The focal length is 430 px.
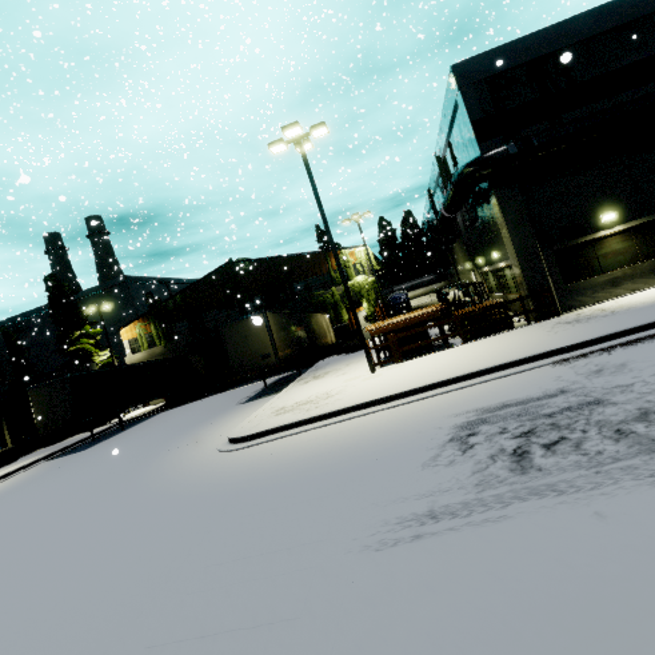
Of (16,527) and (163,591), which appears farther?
(16,527)

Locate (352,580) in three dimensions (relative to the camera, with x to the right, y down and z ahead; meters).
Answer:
(0.29, 2.82, 4.96)

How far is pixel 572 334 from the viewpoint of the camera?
40.2 ft

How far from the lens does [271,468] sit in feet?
32.7

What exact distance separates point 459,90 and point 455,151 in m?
5.82

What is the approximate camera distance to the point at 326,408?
43.1ft

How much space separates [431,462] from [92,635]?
5.26m

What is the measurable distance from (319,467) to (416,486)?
2.80m

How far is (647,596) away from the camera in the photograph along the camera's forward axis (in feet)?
11.4

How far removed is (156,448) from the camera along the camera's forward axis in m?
17.3

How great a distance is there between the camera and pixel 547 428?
283 inches

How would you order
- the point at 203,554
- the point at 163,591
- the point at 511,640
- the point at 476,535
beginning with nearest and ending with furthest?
the point at 511,640 < the point at 476,535 < the point at 163,591 < the point at 203,554

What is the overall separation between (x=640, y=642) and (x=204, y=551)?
18.9 feet

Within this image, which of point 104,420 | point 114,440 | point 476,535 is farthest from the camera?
point 104,420

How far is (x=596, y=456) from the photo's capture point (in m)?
5.78

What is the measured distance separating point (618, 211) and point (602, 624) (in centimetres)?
1730

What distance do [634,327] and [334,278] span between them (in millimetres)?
26680

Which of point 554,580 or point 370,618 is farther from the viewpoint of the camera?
point 370,618

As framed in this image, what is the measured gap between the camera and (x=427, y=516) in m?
5.75

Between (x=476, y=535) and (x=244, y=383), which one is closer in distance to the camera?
(x=476, y=535)

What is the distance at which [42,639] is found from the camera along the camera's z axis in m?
6.00

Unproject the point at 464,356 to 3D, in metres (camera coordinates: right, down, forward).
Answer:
(4.56, 0.94, 14.10)

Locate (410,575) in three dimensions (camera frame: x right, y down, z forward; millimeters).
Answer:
(888, 2628, 4710)
